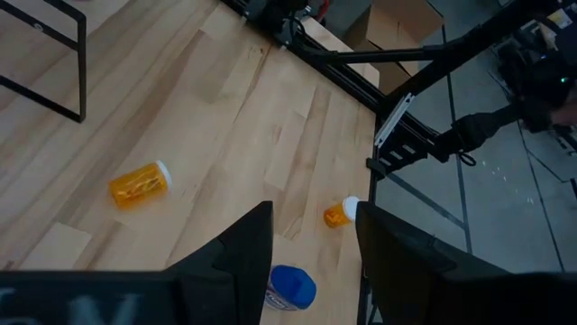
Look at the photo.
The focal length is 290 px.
Input: Could you figure out which of pixel <315, 208> and pixel <205, 236> is farther away?
Output: Pixel <315, 208> is deeper.
Input: Could you figure out which of pixel <230, 234> and pixel <369, 194> is farther away?
Output: Pixel <369, 194> is deeper.
Input: Could you figure out which of pixel <288, 119> and pixel <416, 267> is farther away?
Output: Pixel <288, 119> is deeper.
Input: What's the z-distance of pixel <127, 238> from the camera?
Output: Estimated at 371 millimetres.
